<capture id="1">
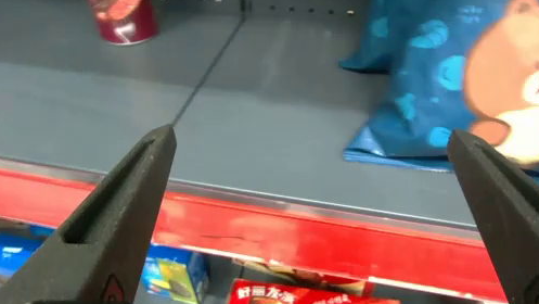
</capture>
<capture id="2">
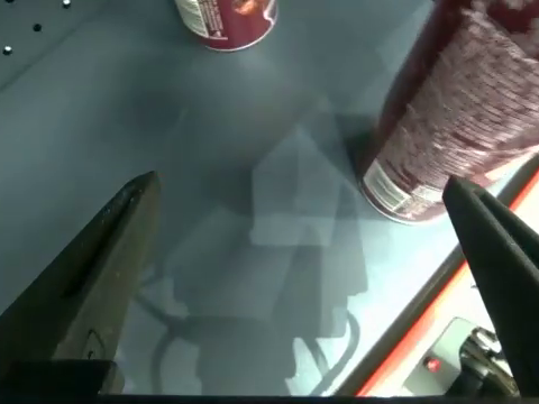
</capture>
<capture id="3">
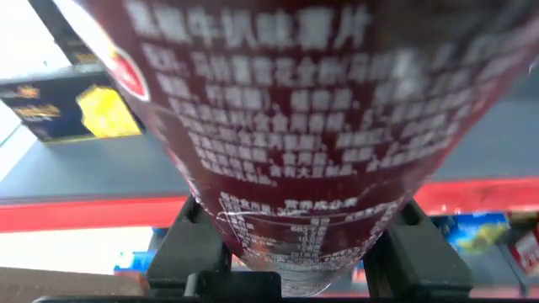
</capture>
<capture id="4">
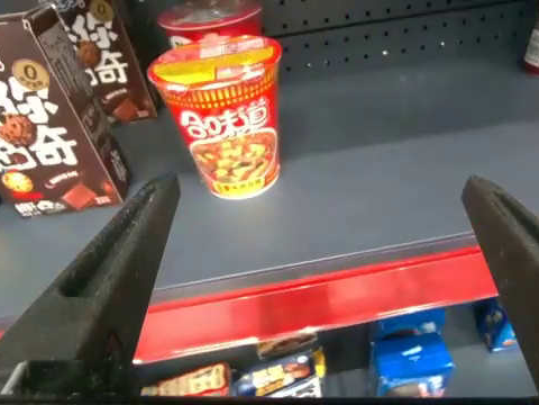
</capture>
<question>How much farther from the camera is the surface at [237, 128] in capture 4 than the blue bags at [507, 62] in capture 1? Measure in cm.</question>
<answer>5.3 centimetres</answer>
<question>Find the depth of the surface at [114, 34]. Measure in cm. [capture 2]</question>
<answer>26.0 centimetres</answer>
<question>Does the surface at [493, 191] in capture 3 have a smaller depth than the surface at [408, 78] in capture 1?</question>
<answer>no</answer>
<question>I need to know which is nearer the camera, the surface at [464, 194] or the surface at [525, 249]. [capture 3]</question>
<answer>the surface at [464, 194]</answer>
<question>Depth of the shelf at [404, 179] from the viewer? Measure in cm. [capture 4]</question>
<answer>29.7 centimetres</answer>
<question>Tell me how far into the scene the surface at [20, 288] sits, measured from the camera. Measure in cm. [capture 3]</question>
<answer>31.4 centimetres</answer>
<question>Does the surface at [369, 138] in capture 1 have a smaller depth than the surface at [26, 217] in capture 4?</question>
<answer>yes</answer>
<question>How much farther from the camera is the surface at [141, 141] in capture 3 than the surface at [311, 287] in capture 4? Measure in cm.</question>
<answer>15.2 centimetres</answer>
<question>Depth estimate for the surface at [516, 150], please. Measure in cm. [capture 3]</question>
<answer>33.0 centimetres</answer>
